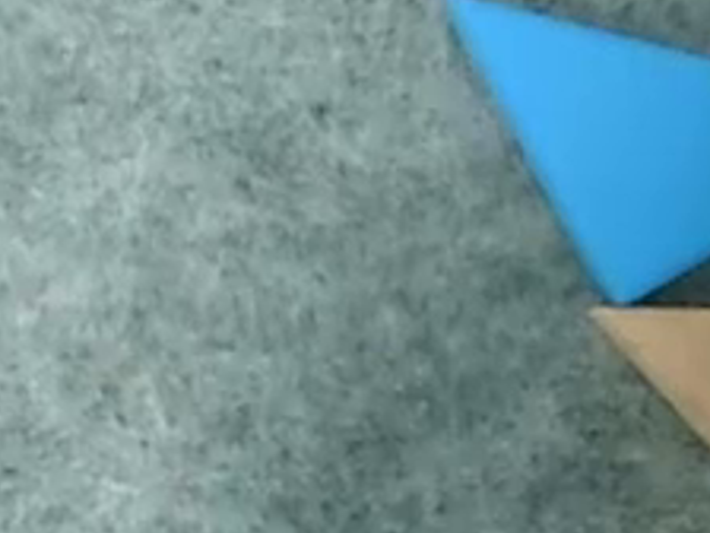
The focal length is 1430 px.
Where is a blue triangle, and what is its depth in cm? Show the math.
Position in the image: (670, 153)
Opposite edges: (625, 302), (693, 54)
Apparent size = sqrt((693 - 625)^2 + (302 - 54)^2) = 257 px
Actual size: about 2.4 cm
Depth = focal length * actual size / apparent size = 1430 * 2.4 / 257 = 13.4 cm
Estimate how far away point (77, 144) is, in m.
0.147
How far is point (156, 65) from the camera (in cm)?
14.6
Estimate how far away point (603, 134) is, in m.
0.137
